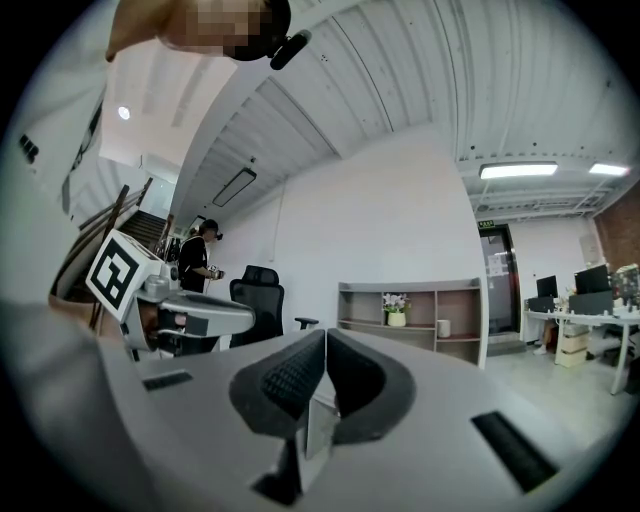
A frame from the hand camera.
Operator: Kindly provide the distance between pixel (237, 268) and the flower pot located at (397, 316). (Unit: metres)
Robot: 2.38
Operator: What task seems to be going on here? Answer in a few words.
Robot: Testing or operating hand-held grippers
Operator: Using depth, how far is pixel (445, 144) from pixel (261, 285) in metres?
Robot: 2.12
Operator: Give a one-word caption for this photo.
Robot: Office
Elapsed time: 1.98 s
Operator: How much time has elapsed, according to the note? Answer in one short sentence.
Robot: The elapsed time is 1.98 s.
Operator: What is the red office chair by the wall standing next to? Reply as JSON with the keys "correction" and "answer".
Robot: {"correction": "The office chair is black, not red.", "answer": "It is near a person in dark clothes."}
